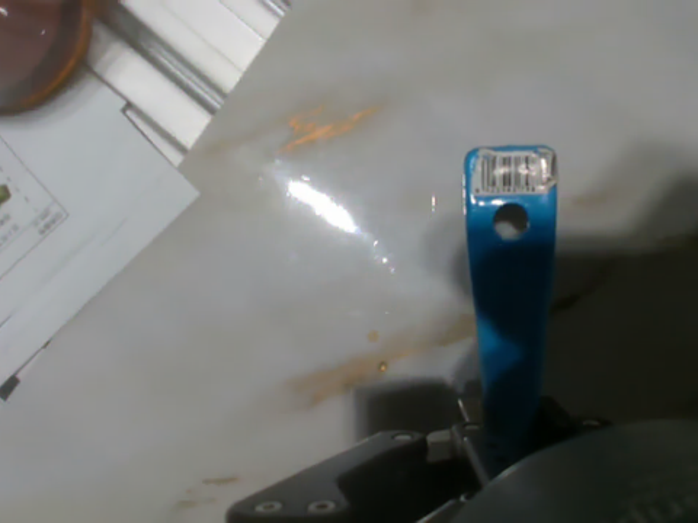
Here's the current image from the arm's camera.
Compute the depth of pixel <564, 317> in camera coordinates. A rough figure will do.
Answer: 0.25 m
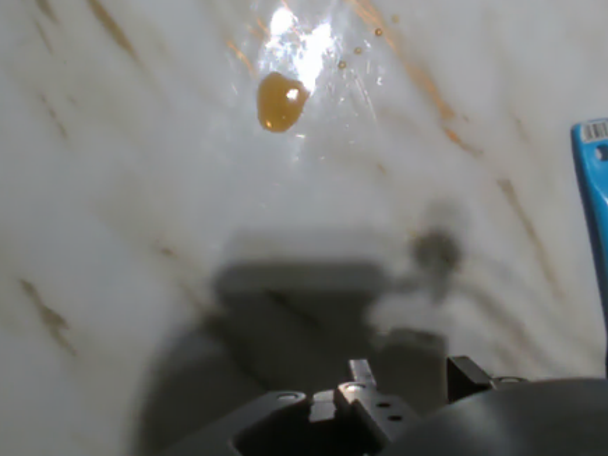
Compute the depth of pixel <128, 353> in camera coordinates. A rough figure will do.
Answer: 0.39 m
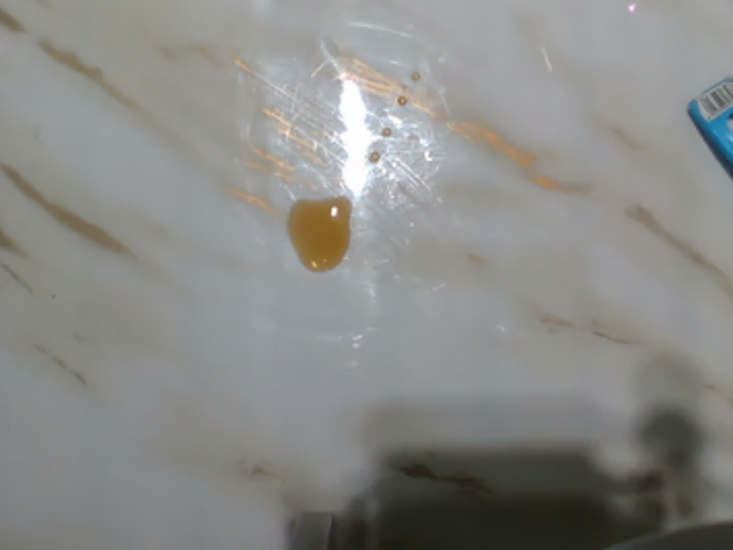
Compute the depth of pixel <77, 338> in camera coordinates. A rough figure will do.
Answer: 0.43 m
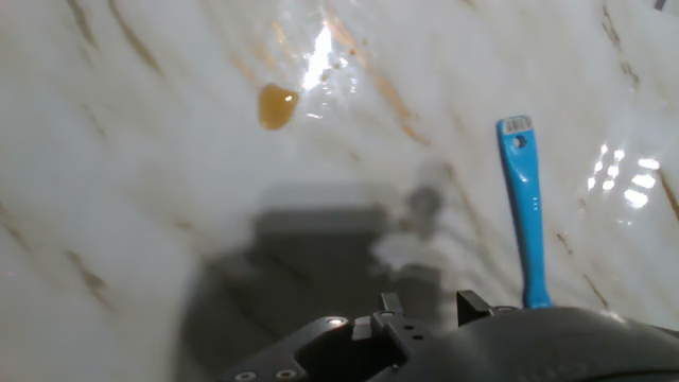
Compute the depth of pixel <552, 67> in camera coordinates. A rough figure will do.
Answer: 0.38 m
